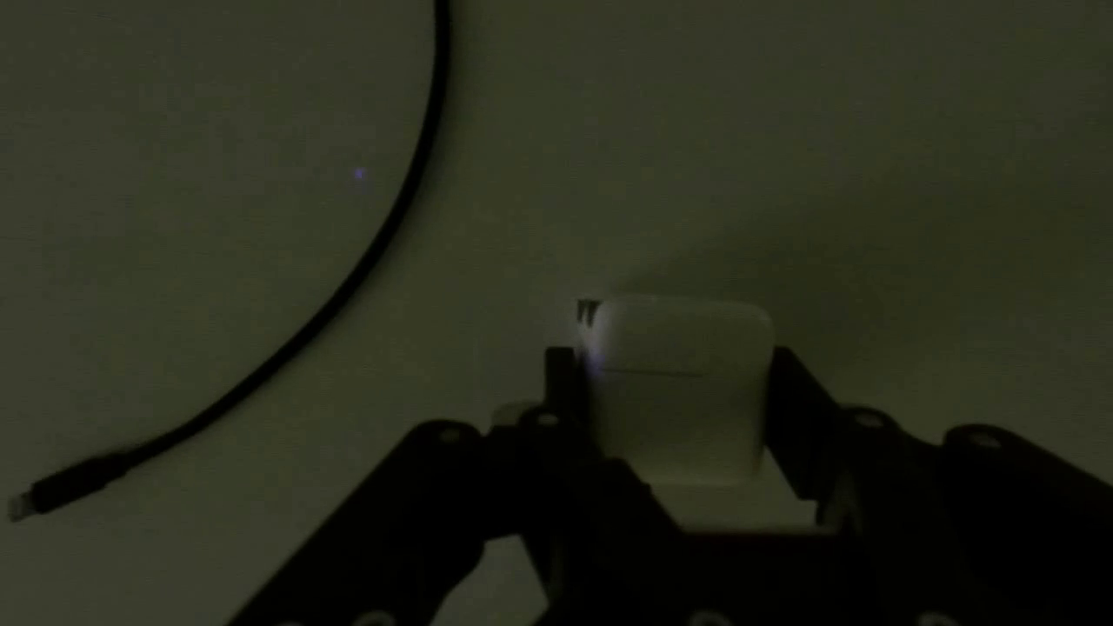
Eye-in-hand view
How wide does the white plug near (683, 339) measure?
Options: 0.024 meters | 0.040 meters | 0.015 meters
0.040 meters
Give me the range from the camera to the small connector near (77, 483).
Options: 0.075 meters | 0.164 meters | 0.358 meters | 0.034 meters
0.164 meters
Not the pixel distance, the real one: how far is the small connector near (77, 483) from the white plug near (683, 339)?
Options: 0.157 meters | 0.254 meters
0.157 meters
